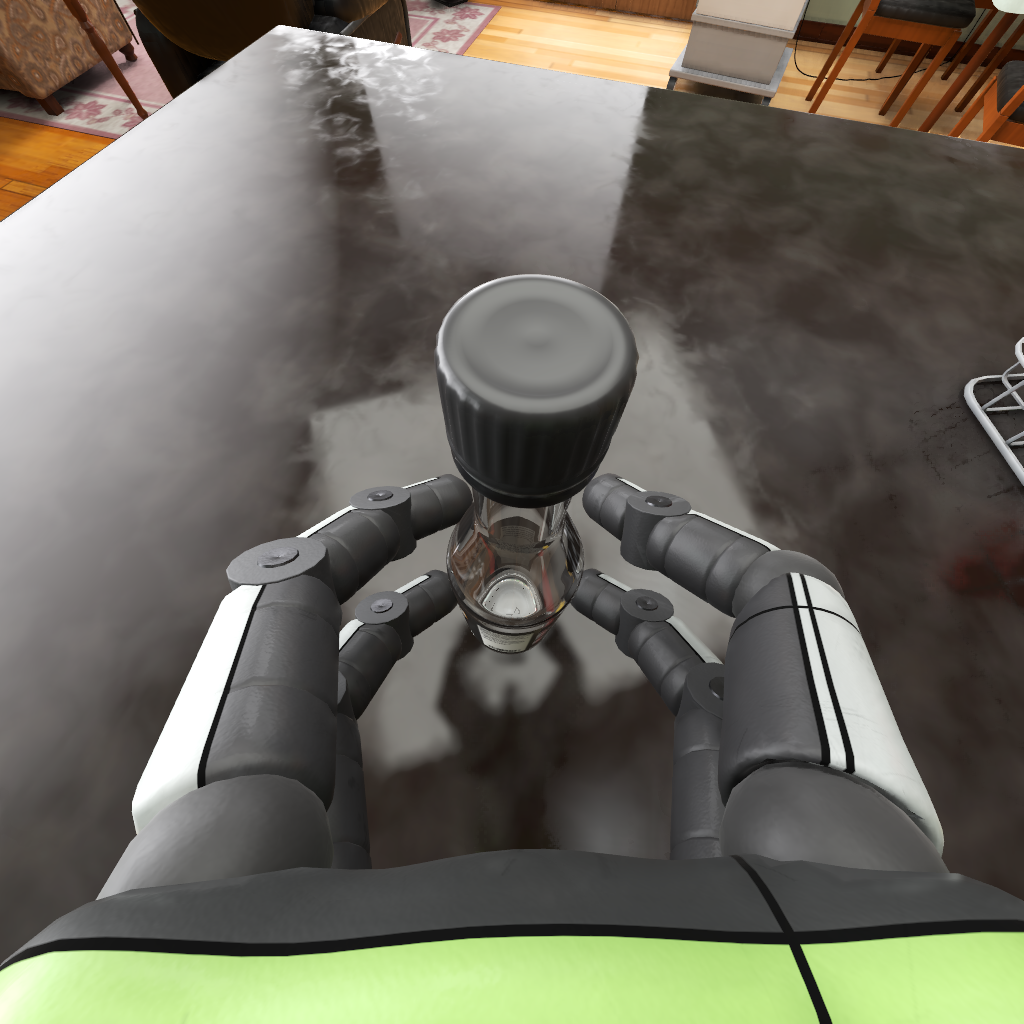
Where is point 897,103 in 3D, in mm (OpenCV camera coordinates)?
(2287, -2423, 2355)

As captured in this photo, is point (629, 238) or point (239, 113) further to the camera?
point (239, 113)

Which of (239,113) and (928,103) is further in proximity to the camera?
(928,103)

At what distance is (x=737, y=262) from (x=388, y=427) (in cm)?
32.7

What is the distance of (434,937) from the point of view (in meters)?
0.03

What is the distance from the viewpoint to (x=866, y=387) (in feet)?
0.94

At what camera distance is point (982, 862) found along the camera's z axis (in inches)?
6.97

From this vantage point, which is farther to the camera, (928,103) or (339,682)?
(928,103)

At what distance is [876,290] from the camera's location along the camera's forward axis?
32.8 cm

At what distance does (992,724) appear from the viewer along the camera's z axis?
0.654ft

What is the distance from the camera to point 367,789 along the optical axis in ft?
0.61

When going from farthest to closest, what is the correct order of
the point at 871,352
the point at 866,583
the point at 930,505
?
the point at 871,352, the point at 930,505, the point at 866,583

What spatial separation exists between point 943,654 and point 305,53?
86.3cm

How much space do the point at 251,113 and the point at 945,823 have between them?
31.50 inches

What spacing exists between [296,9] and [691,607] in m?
2.41

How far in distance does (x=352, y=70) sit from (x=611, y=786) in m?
0.76

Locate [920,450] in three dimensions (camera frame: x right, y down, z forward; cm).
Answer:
(27.3, -4.1, 26.5)

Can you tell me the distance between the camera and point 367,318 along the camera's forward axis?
1.021ft

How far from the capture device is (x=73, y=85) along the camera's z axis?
7.750 ft

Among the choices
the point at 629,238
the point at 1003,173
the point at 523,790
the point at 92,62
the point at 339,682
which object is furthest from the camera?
the point at 92,62

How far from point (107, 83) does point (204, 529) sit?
13.199ft

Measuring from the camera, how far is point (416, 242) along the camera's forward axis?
1.146 feet

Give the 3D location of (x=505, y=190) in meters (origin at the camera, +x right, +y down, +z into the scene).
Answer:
(-0.006, -0.309, 0.382)
